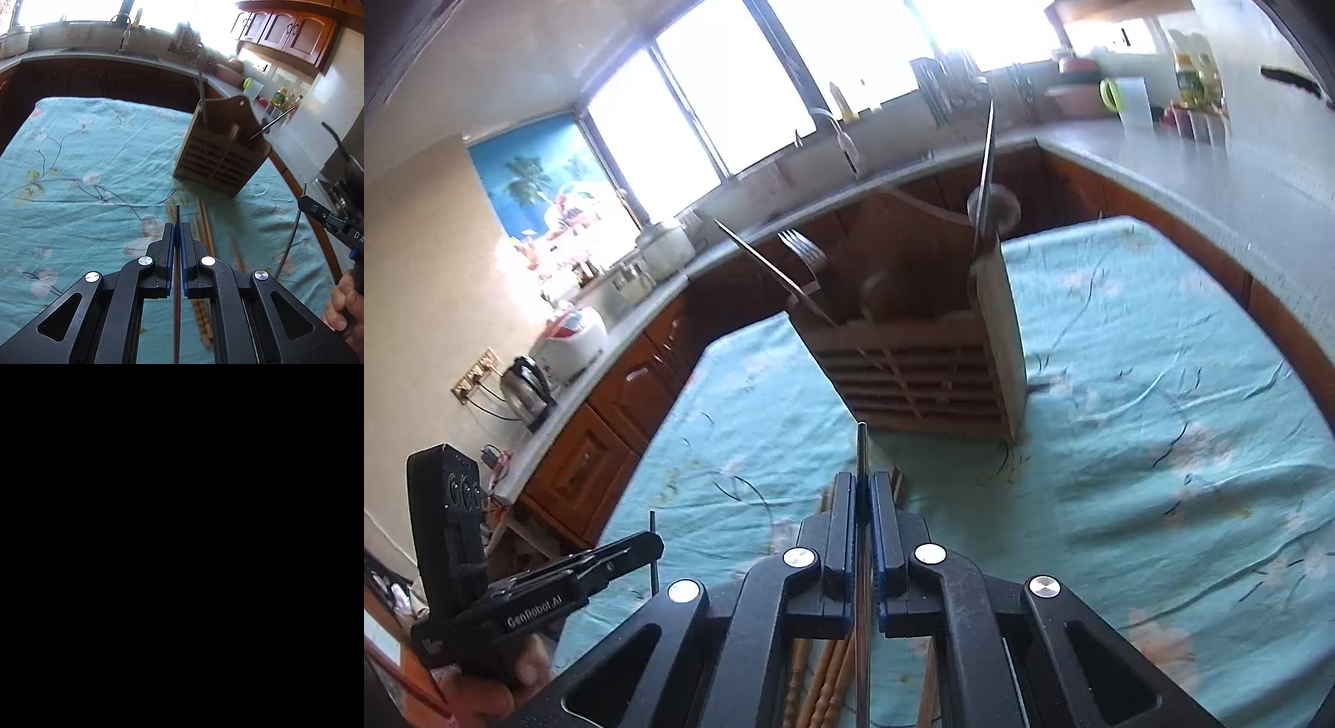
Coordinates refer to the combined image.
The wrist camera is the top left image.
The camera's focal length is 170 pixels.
> how far is the surface at (72,98) from the teal floral tablecloth at (77,156) in real life
Report lengths in metres. A rough figure will do. Digits only.
0.28
> how far is the surface at (108,282) from the surface at (86,110) in real life
Report lengths in metres. A rough figure will do. Digits only.
0.46
> how far is the surface at (132,307) from the surface at (193,195) in real life
Report lengths in metres. A rough figure will do. Digits only.
0.27
